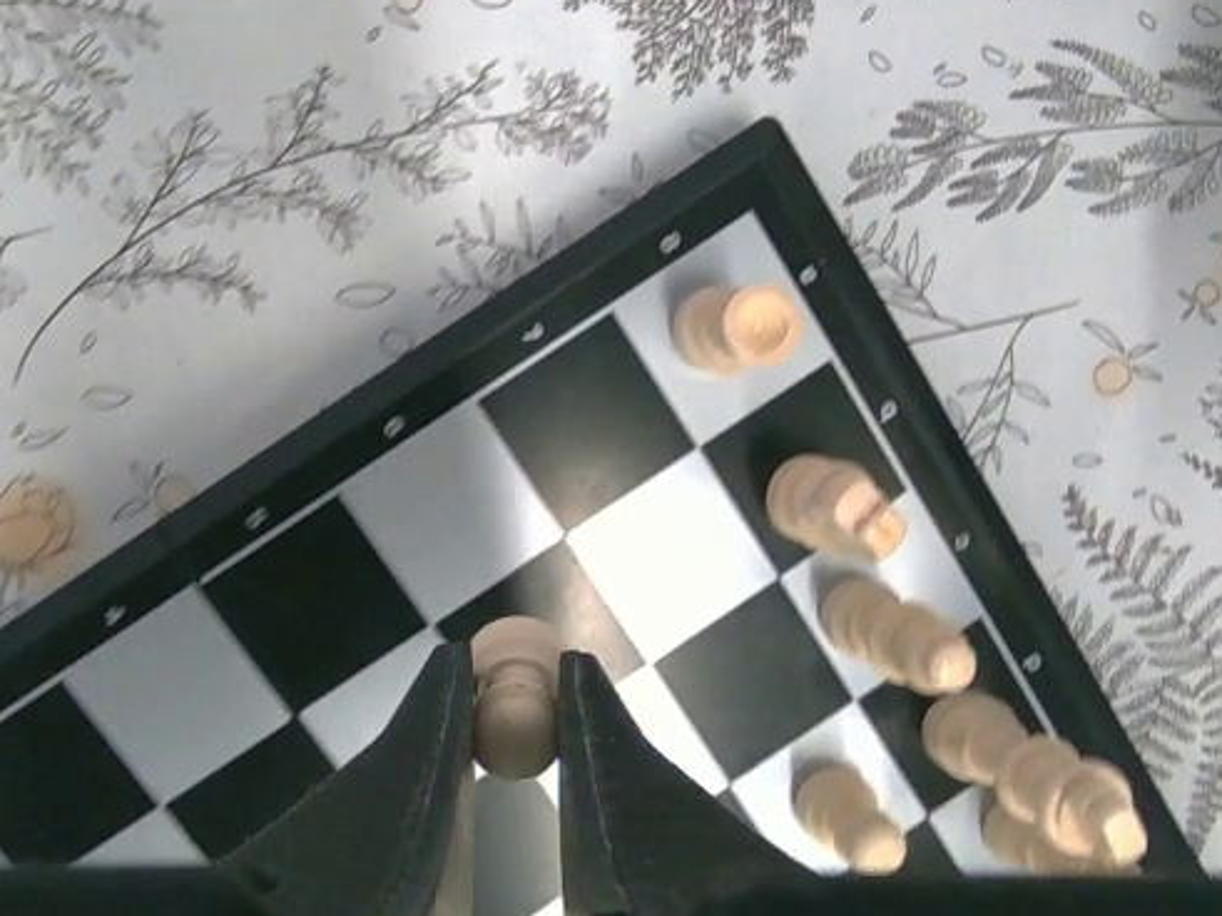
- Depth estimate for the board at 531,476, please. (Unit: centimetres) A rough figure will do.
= 21
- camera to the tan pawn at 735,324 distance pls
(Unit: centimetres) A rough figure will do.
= 18
